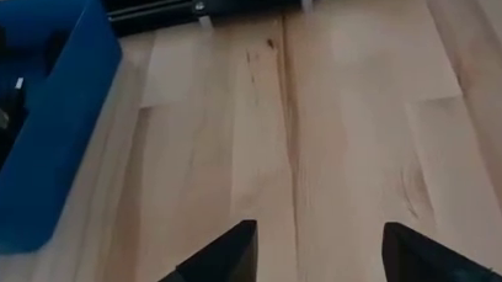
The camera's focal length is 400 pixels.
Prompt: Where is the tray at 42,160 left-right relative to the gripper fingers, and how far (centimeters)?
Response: 20.2 cm left

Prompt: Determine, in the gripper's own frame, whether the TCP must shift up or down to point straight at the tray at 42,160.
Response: down

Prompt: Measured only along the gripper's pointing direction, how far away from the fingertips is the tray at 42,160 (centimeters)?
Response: 19.1 cm

